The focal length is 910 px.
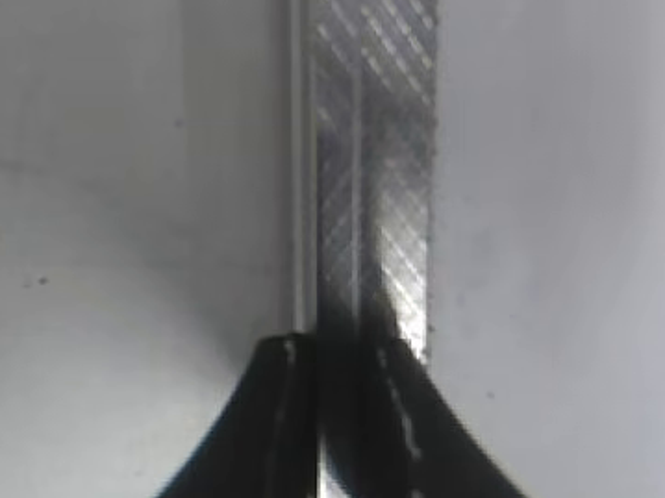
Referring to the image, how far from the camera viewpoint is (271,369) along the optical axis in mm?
107

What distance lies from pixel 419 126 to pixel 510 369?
45 millimetres

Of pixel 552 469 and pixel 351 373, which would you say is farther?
pixel 552 469

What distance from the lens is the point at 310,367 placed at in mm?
110

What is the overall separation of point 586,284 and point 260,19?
63mm

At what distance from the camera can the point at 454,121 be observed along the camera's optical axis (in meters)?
0.124

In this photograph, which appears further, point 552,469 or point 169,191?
point 552,469

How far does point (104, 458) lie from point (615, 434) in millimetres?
79

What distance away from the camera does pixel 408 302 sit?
12.3 centimetres

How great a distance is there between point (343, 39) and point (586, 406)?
0.073m

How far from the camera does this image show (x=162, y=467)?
0.441ft

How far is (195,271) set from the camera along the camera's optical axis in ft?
0.410

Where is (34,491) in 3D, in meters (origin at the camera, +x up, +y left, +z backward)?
(-0.034, 0.042, -0.131)

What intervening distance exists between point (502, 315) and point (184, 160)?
2.08 inches

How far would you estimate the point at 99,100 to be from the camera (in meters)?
0.115

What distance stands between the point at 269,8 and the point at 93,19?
0.022m

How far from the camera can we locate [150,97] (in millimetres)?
116

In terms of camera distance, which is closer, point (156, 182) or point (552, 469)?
point (156, 182)

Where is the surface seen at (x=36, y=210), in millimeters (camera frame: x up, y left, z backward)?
(5, 39, -118)

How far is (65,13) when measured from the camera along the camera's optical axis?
0.110 m

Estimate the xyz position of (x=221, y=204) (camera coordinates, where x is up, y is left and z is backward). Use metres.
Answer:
(0.006, 0.015, -0.122)
